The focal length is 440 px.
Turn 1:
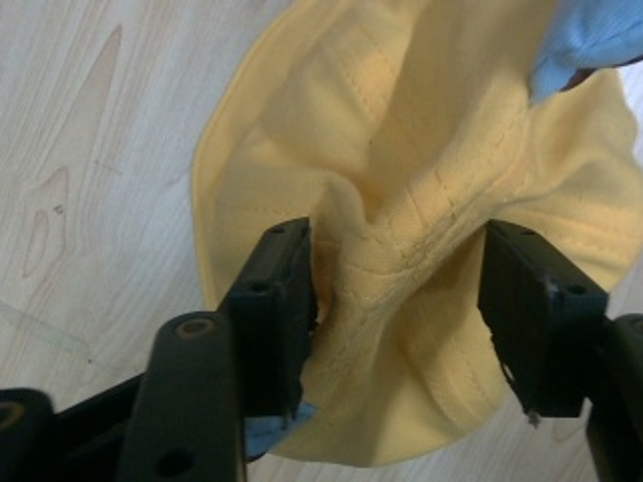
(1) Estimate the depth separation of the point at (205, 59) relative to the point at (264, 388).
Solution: 5.0 in
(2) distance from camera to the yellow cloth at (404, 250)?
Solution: 3.5 in
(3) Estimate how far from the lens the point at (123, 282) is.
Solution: 9.0 in
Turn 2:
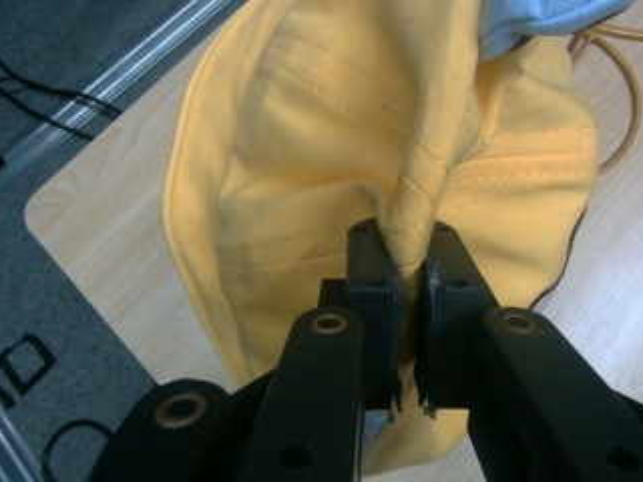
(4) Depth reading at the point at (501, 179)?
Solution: 5.1 in
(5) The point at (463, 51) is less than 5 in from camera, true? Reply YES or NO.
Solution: YES
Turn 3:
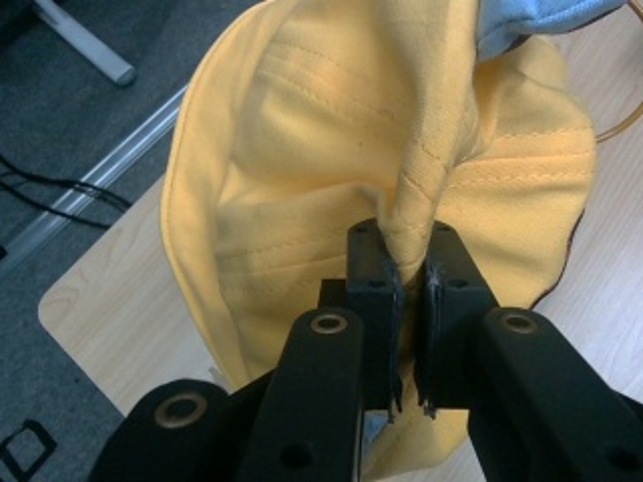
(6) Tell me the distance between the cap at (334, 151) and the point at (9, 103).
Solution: 64.5 in
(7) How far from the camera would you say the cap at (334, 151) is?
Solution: 5.4 in
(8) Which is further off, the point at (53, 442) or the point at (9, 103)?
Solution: The point at (9, 103)
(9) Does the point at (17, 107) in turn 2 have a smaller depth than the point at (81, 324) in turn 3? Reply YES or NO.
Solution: NO
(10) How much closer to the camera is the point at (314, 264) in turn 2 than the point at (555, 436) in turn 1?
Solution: 2.8 in
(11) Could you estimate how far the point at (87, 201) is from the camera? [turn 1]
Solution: 8.9 in
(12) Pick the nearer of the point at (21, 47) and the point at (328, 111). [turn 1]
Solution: The point at (328, 111)
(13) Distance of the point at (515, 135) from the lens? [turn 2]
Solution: 5.2 in
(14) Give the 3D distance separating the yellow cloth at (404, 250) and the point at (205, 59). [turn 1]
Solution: 6.4 in
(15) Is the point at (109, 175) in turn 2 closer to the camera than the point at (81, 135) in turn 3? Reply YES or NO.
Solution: YES
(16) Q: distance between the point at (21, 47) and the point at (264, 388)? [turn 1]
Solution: 8.9 in
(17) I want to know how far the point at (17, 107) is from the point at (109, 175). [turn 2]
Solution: 40.7 in
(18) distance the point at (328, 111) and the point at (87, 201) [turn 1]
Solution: 6.0 in
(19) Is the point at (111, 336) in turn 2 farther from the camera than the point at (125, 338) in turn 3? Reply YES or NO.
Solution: YES
